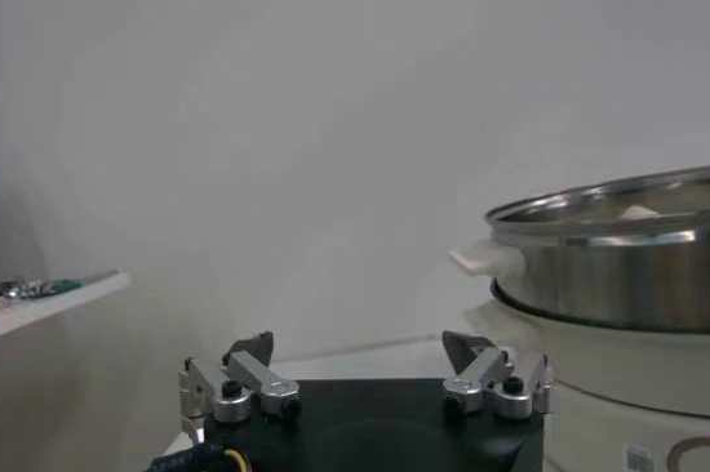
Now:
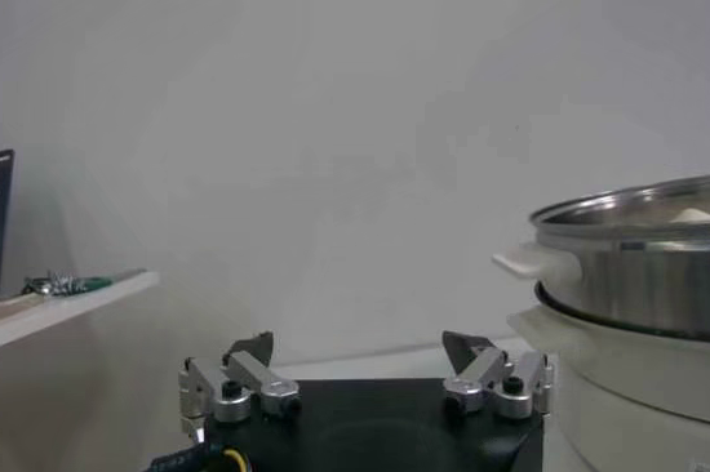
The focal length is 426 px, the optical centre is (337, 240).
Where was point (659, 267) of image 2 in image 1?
[599, 261]
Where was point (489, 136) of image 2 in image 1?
[457, 137]
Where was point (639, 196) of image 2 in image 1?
[589, 195]
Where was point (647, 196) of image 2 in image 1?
[596, 195]
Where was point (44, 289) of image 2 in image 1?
[11, 293]
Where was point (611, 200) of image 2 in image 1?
[562, 199]
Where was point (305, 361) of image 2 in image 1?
[280, 361]
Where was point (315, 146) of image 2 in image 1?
[287, 147]
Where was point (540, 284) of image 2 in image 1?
[495, 281]
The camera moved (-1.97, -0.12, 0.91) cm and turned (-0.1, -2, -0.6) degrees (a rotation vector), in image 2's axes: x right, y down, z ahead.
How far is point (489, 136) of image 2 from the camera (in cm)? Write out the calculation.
Match in image 1: (457, 137)
Lens distortion: small
Without the rotation = (457, 137) rotated by (0.1, 2, 0.6) degrees = (474, 136)
Disparity in x = 474 - 489 = -15 px
Pixels from centre = 474 - 337 = 137 px
Depth = (focal length · move right - pixels from centre · move ahead) / disparity = (426 · (-1.97) - 137 · 0.91) / (-15) = (-839.22 - 124.67) / (-15) = -963.89 / (-15) = 64.3 cm
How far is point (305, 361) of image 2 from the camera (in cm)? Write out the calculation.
Match in image 1: (280, 361)
Lens distortion: small
Without the rotation = (280, 361) rotated by (0.1, 2, 0.6) degrees = (294, 359)
Disparity in x = 294 - 305 = -11 px
Pixels from centre = 294 - 337 = -43 px
Depth = (focal length · move right - pixels from centre · move ahead) / disparity = (426 · (-1.97) - (-43) · 0.91) / (-11) = (-839.22 - (-39.13)) / (-11) = -800.09 / (-11) = 72.7 cm
